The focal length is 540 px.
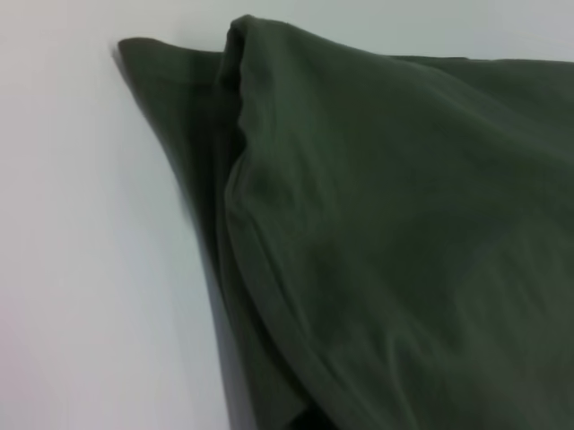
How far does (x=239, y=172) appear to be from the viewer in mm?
222

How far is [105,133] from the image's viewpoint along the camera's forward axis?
0.214 metres

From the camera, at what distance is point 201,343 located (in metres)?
0.193

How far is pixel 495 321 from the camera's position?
10.13 inches

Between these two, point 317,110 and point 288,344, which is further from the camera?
point 317,110

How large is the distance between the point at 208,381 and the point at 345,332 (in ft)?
0.193

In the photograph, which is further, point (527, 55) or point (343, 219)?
point (527, 55)

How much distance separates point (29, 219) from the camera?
18.4cm

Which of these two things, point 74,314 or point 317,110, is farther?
point 317,110

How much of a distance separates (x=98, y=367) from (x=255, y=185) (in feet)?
0.300

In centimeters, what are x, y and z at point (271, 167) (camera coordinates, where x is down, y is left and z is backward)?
(-2.2, 0.4, -23.0)

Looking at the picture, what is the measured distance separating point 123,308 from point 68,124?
7.5 centimetres

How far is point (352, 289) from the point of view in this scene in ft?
0.753

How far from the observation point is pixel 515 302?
0.879 feet

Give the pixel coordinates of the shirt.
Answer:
(404, 225)

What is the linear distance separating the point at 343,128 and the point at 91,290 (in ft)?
0.482

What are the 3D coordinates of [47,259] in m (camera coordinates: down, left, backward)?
(0.013, 0.076, -0.181)

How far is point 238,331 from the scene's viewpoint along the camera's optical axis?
0.201 metres
